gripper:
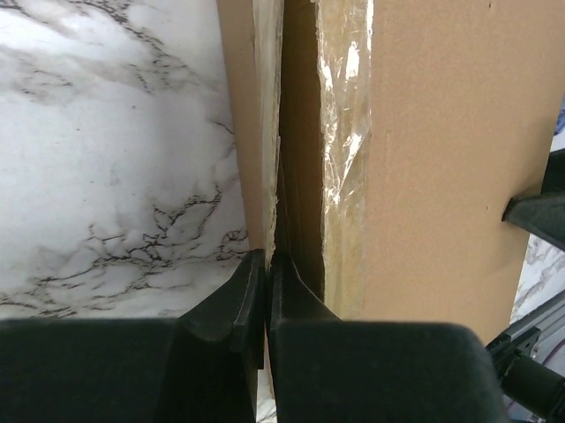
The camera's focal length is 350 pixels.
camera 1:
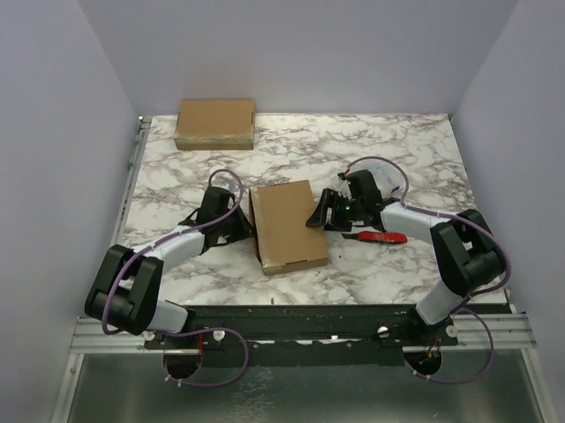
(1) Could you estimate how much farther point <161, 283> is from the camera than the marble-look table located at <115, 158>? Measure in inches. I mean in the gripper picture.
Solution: about 1.0 inches
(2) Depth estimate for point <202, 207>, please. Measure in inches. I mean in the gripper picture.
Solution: about 6.2 inches
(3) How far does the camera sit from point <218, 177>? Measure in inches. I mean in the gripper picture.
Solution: about 6.2 inches
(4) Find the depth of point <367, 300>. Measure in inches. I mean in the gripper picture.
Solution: about 6.3 inches
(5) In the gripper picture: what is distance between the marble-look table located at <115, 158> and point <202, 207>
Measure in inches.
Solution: about 1.6 inches
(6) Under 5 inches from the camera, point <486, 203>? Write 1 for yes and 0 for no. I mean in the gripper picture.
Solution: 0
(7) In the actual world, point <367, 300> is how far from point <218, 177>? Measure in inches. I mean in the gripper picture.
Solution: about 3.5 inches
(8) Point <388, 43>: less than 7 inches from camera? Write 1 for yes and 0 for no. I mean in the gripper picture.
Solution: 1
